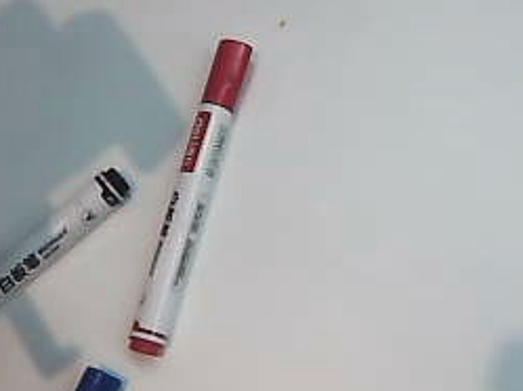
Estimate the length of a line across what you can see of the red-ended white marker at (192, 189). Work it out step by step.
True size ≈ 14.4 cm
Edge pixels: (145, 354), (236, 41)
Apparent size = √((236 - 145)² + (354 - 41)²) = 326 px
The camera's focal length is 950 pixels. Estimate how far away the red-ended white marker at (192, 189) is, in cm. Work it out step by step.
Depth = focal length · true size / apparent size = 950 · 14.4 / 326 = 42.0 cm
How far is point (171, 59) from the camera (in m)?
0.440
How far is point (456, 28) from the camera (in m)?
0.427
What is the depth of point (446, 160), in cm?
41.7
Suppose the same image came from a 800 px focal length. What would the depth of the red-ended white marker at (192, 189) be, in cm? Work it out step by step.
Depth = focal length · true size / apparent size = 800 · 14.4 / 326 = 35.3 cm
